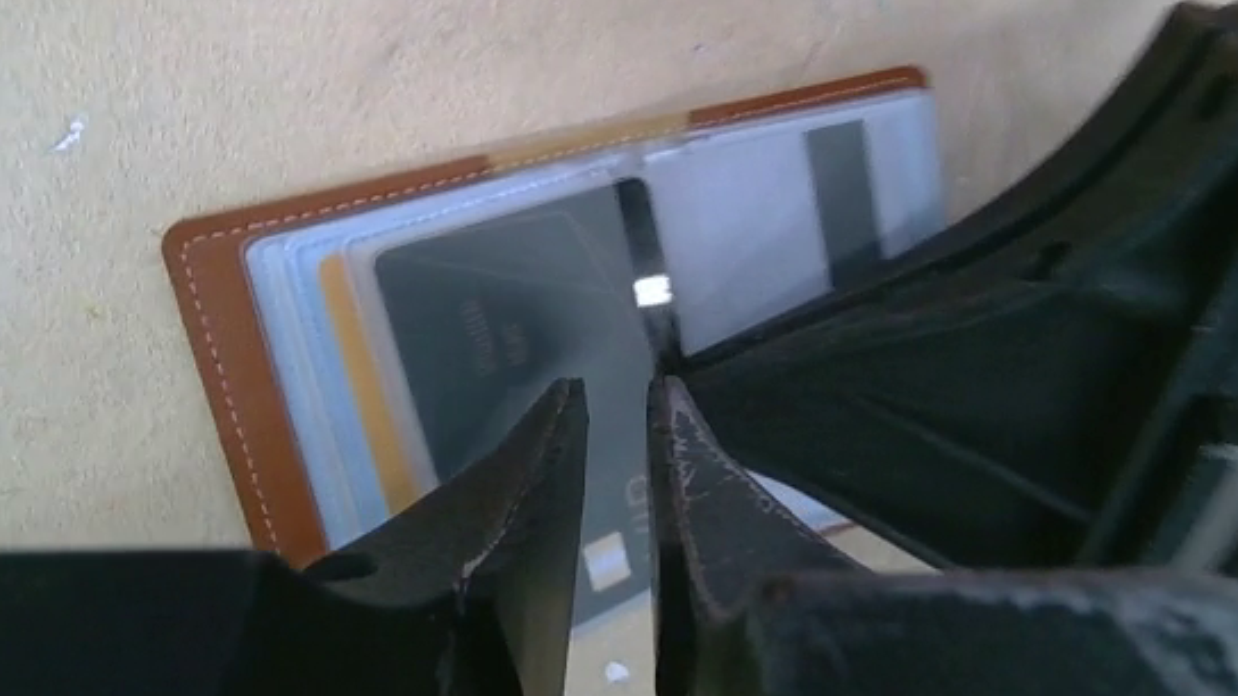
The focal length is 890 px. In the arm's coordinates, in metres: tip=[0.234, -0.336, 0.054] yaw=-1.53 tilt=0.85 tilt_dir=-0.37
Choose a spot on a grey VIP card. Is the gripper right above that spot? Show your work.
Grey VIP card: at (513, 303)
Where the gripper would land: (560, 365)
Offset right in the picture ≈ -0.010 m
Offset up in the picture ≈ 0.012 m
Picture right, in the arm's axes = (cos(yaw), sin(yaw)) = (cos(-1.53), sin(-1.53)) = (0.041, -0.999)
Picture up, in the arm's axes = (-sin(yaw), cos(yaw)) = (0.999, 0.041)
Move = offset right × picture right + offset up × picture up = -0.010 × (0.041, -0.999) + 0.012 × (0.999, 0.041) = (0.012, 0.010) m
Target = tip + move = (0.234, -0.336) + (0.012, 0.010) = (0.246, -0.326) m
Distance to move = √(0.012² + 0.010²) = 0.016 m
Lined up (within 0.02 m)? 0.016 < 0.02, so yes
